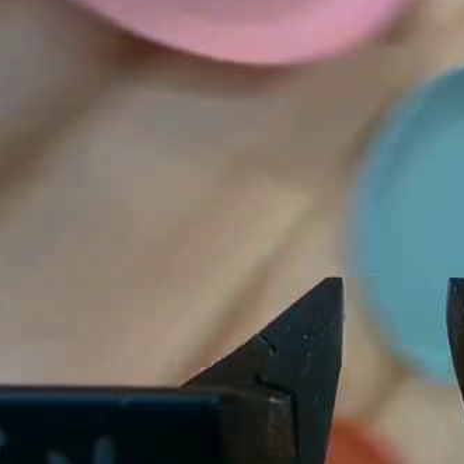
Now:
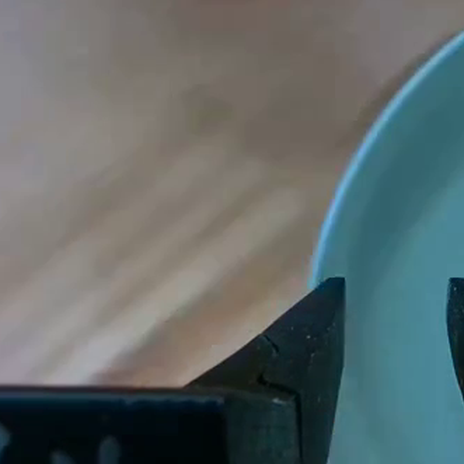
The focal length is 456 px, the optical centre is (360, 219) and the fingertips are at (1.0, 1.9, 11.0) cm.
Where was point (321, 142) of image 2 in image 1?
[326, 164]
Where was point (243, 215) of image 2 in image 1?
[267, 228]
